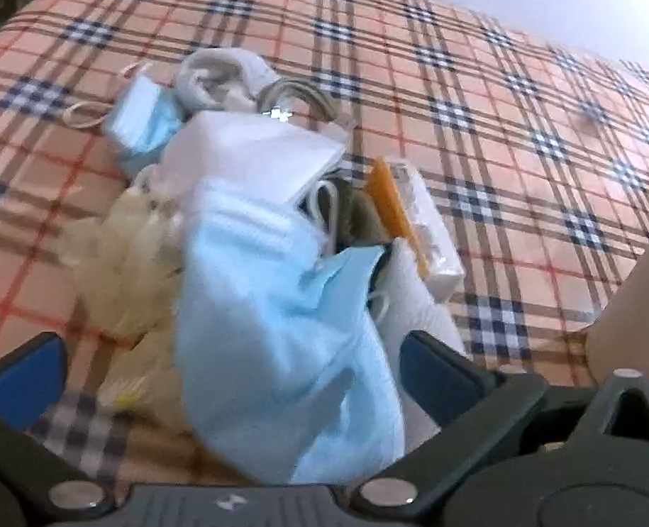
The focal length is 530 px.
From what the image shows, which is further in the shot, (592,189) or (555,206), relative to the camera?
(592,189)

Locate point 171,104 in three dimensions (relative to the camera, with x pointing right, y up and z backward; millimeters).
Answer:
(-89, 94, -294)

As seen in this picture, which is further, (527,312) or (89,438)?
(527,312)

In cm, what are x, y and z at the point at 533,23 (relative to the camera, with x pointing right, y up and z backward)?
(48.7, 51.5, -103.0)

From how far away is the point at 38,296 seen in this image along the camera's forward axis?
0.712 ft

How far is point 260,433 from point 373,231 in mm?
98

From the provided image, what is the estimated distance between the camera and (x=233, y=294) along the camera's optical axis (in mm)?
141

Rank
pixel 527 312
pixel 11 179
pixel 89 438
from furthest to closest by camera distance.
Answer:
pixel 527 312
pixel 11 179
pixel 89 438

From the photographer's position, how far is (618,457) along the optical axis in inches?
2.66

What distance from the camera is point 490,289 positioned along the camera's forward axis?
0.994ft

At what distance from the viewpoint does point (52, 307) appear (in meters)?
0.216

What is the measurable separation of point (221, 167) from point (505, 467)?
0.158 metres

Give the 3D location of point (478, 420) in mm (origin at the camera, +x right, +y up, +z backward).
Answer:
(26, -26, -84)

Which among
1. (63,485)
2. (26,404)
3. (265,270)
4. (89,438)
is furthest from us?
(89,438)

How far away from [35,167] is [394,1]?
1.487ft

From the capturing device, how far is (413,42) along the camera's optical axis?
48.8cm

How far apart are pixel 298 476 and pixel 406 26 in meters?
0.480

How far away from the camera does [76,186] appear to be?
264mm

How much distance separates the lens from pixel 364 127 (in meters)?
0.370

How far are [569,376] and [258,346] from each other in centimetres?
21.3

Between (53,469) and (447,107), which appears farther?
(447,107)

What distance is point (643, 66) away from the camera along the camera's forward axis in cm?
69.7
